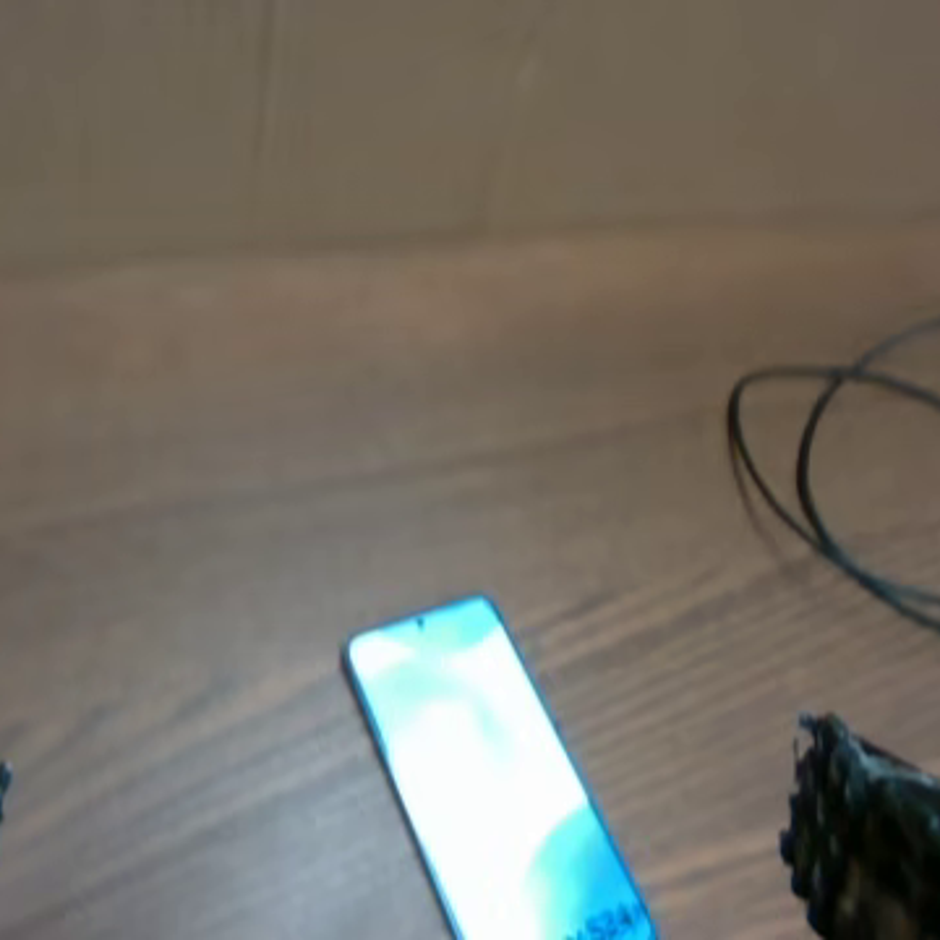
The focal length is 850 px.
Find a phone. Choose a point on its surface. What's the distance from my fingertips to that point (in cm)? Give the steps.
Where the fingertips would meet: at (393, 772), depth ≈ 9.5 cm
Phone: at (518, 849), depth ≈ 33.8 cm
Forward = object depth − fingertip depth = 33.8 − 9.5 = 24.3 cm
Right of the fingertips ≈ 4.8 cm
Down from the fingertips ≈ 11.7 cm
Distance = √(forward² + right² + down²) = √(24.3² + 4.8² + 11.7²) = 27.4 cm
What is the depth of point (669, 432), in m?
0.495
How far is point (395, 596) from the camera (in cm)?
40.0
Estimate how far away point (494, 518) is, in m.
0.436
